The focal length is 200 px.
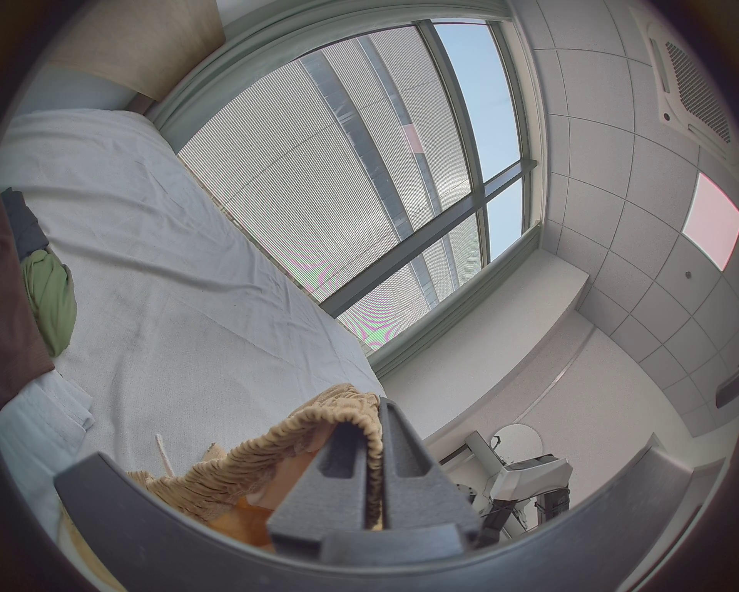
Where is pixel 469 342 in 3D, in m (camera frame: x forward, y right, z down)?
(1.964, 1.070, 0.490)

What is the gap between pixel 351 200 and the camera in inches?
46.29

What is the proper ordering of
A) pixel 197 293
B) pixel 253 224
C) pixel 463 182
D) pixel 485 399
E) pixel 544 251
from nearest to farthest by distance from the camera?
pixel 197 293 → pixel 253 224 → pixel 463 182 → pixel 485 399 → pixel 544 251

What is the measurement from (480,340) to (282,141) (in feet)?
7.667

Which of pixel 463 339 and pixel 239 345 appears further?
pixel 463 339

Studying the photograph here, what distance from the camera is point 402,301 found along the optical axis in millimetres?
1762

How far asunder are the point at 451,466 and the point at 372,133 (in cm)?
324.4

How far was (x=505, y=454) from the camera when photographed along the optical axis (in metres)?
1.616

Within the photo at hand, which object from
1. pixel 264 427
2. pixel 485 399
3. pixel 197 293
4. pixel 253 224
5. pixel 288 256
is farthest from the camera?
pixel 485 399

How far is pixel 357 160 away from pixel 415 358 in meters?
1.917

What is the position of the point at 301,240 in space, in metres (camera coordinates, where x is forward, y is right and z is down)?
(1.169, -0.420, -0.341)

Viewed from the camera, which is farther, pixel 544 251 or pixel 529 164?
pixel 544 251

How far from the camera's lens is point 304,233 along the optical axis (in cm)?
115.5

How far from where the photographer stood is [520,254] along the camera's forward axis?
80.63 inches

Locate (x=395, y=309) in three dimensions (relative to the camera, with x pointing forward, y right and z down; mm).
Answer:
(1777, 230, 122)

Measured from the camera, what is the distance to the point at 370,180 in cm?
115.1

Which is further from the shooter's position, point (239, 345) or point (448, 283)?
point (448, 283)

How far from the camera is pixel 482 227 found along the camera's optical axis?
172.0 cm

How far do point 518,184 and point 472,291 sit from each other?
1.341 m

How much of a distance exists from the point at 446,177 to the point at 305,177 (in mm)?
1066

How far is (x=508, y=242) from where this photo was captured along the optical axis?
6.946 feet

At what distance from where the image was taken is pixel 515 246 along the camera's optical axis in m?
1.931

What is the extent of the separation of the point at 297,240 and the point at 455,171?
4.337ft
